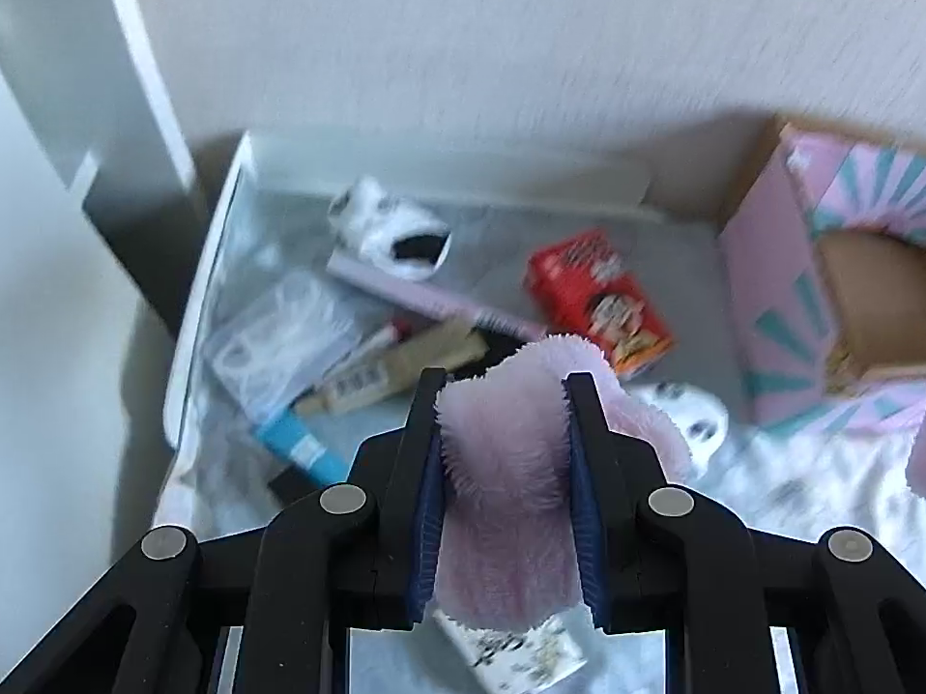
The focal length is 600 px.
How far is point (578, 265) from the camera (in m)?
0.384
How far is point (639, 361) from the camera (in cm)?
35.1
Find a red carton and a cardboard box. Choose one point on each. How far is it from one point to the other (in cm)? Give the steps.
Red carton: pixel (580, 280), depth ≈ 37.7 cm
Cardboard box: pixel (853, 233), depth ≈ 42.3 cm
Gap in the image plane ≈ 23.9 cm
Depth gap = 42.3 - 37.7 = 4.6 cm
Straight-line distance = √(gap in the image plane² + depth gap²) = √(23.9² + 4.6²) = 24.3 cm
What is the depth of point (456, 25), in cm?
34.0
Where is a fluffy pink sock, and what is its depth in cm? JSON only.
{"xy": [505, 560], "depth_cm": 10.6}
